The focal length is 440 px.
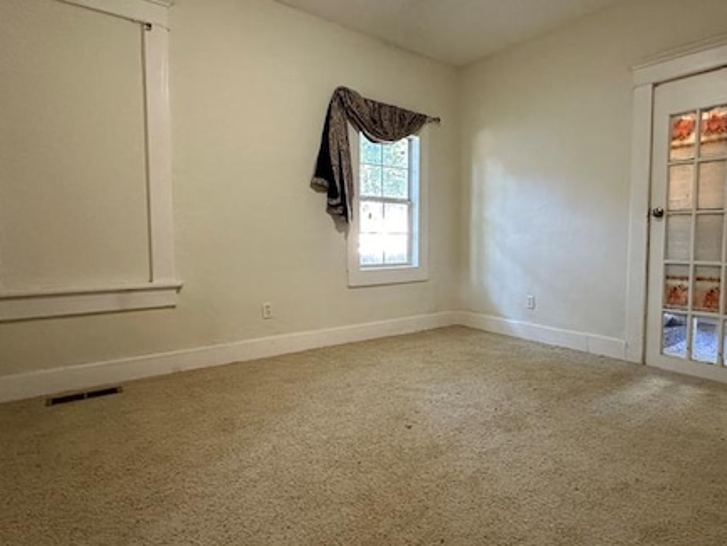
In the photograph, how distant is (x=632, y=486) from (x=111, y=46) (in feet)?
11.0

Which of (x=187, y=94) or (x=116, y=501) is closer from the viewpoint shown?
(x=116, y=501)

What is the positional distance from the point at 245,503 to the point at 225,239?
6.51 ft

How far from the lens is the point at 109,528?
1426 millimetres

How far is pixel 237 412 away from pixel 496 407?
4.20 ft

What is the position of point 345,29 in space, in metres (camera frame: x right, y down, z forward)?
(-0.11, -1.92, 3.49)

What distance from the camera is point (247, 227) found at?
3.22 metres

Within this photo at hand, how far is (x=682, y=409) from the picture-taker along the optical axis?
2.00 metres

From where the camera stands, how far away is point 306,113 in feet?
11.1

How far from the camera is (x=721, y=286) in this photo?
7.64 ft

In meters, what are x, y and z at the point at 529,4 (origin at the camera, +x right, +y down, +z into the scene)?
(1.17, -1.87, 2.88)

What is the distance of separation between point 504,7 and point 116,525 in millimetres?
3472

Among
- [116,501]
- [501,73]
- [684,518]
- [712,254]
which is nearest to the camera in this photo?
[684,518]

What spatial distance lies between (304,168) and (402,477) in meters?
2.43

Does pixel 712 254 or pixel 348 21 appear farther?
pixel 348 21

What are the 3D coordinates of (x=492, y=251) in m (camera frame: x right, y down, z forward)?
(1.21, -0.20, 3.89)

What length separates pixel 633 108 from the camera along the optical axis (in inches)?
107

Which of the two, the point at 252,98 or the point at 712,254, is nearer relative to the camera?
the point at 712,254

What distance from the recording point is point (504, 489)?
145 cm

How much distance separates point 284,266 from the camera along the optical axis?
133 inches

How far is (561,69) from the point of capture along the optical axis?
3.18 metres

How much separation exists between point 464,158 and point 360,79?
4.00ft

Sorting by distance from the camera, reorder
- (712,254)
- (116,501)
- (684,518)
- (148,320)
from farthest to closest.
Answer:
1. (148,320)
2. (712,254)
3. (116,501)
4. (684,518)
